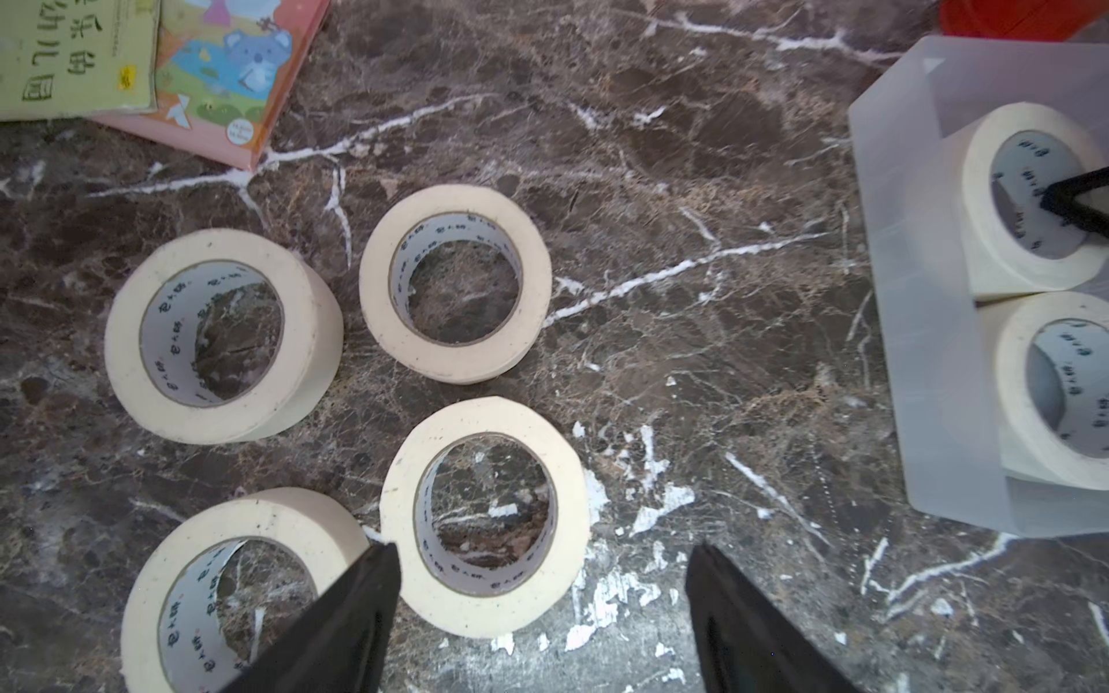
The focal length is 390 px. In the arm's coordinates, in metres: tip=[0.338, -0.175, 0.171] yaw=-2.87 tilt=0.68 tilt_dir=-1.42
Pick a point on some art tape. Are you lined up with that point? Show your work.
Art tape: at (479, 602)
Going straight down, the gripper lands at: (520, 481)
Error right in the image ≈ -0.022 m
Error up in the image ≈ -0.054 m
Image right, in the arm's axes = (cos(yaw), sin(yaw)) = (cos(-2.87), sin(-2.87)) = (-0.963, -0.268)
Image up, in the arm's axes = (-sin(yaw), cos(yaw)) = (0.268, -0.963)
Move = error right · image right + error up · image up = -0.022 · (-0.963, -0.268) + (-0.054) · (0.268, -0.963) = (0.007, 0.058) m
New position = tip + move = (0.338, -0.175) + (0.007, 0.058) = (0.345, -0.117) m
Distance to move = √(0.007² + 0.058²) = 0.058 m
Lined up (within 0.02 m)? 0.058 ≥ 0.02, so no
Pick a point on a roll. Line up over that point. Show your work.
Roll: at (214, 261)
Going straight down, the gripper lands at: (520, 481)
Error right in the image ≈ -0.181 m
Error up in the image ≈ 0.121 m
Image right, in the arm's axes = (cos(yaw), sin(yaw)) = (cos(-2.87), sin(-2.87)) = (-0.963, -0.268)
Image up, in the arm's axes = (-sin(yaw), cos(yaw)) = (0.268, -0.963)
Move = error right · image right + error up · image up = -0.181 · (-0.963, -0.268) + 0.121 · (0.268, -0.963) = (0.207, -0.068) m
New position = tip + move = (0.338, -0.175) + (0.207, -0.068) = (0.545, -0.243) m
Distance to move = √(0.207² + (-0.068)²) = 0.218 m
Already lined up (within 0.02 m)? 0.218 ≥ 0.02, so no
